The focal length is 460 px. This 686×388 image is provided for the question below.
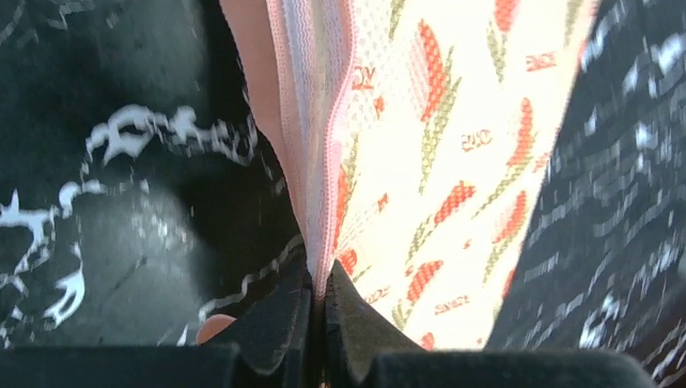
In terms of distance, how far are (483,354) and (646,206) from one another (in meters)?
0.346

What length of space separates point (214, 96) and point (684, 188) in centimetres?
32.4

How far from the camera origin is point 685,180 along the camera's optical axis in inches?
12.77

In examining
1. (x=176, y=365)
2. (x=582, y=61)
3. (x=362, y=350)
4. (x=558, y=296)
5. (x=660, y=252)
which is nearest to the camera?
(x=176, y=365)

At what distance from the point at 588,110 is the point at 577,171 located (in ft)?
0.119

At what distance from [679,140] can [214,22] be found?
0.300m

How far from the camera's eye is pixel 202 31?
17.7 cm

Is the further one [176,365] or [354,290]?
[354,290]

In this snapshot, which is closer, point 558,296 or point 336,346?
point 336,346

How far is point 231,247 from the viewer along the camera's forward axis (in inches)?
8.26

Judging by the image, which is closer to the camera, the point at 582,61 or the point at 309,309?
the point at 309,309

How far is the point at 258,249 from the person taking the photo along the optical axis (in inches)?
8.48

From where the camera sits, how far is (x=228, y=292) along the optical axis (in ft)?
0.710

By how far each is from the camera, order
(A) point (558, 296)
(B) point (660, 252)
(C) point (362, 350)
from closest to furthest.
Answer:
1. (C) point (362, 350)
2. (A) point (558, 296)
3. (B) point (660, 252)

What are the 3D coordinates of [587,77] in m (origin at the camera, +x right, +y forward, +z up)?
(0.133, 0.259, 0.063)

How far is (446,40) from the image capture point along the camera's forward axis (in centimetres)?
16.3

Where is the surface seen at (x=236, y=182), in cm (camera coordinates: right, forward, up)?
(-4.7, 20.1, 0.5)

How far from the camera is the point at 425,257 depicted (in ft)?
0.616

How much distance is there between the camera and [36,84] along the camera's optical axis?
161 millimetres

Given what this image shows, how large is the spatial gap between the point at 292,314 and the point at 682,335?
1.436 ft

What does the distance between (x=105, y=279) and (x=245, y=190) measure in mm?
71

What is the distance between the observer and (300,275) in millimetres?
122

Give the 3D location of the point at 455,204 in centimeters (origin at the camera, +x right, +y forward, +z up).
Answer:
(4.5, 18.8, -0.4)
